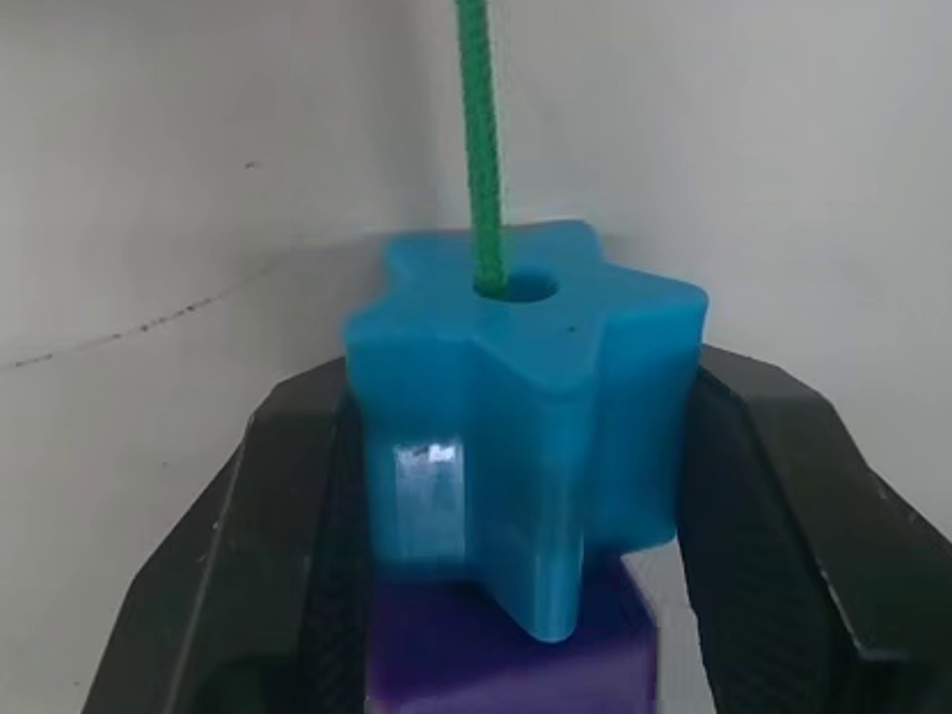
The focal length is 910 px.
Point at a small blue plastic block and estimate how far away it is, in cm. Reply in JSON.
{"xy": [520, 413], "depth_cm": 7.5}
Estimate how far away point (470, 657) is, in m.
0.087
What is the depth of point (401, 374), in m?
0.080
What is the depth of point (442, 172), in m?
0.097
